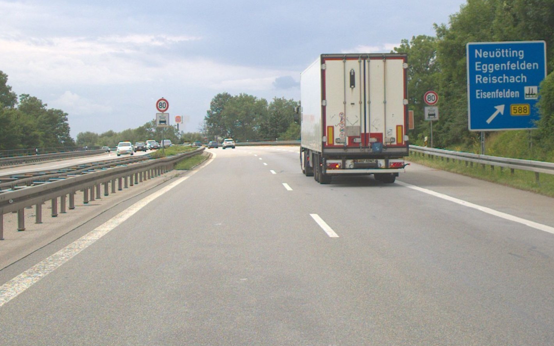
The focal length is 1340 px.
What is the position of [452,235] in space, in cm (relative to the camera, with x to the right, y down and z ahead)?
(271, 96, 2084)

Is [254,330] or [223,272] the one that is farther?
[223,272]

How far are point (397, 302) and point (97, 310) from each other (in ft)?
9.23

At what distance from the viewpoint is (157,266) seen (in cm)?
1570

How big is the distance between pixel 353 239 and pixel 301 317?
28.2 ft

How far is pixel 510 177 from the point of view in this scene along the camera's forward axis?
4212 centimetres

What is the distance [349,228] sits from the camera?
22.2 metres

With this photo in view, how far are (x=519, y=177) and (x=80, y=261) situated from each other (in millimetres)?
26562

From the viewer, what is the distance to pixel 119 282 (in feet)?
45.9

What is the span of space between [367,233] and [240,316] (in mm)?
9640

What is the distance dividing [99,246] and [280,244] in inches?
99.6

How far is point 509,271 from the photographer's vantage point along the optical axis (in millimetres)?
15482

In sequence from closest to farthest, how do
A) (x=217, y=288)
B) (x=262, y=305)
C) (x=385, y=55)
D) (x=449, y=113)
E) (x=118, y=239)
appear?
1. (x=262, y=305)
2. (x=217, y=288)
3. (x=118, y=239)
4. (x=385, y=55)
5. (x=449, y=113)

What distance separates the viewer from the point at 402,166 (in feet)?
128

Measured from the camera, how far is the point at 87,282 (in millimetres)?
13981

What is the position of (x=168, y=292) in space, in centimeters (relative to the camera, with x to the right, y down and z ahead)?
(-106, 116, 1311)

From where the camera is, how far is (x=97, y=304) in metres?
12.2

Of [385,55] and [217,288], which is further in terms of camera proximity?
[385,55]

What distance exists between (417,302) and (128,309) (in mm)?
2708

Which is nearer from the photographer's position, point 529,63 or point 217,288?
point 217,288

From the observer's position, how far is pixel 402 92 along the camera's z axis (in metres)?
38.9

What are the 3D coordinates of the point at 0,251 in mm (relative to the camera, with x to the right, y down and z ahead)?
(-3735, 1054, 18076)

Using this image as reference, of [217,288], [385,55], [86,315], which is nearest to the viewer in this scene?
[86,315]
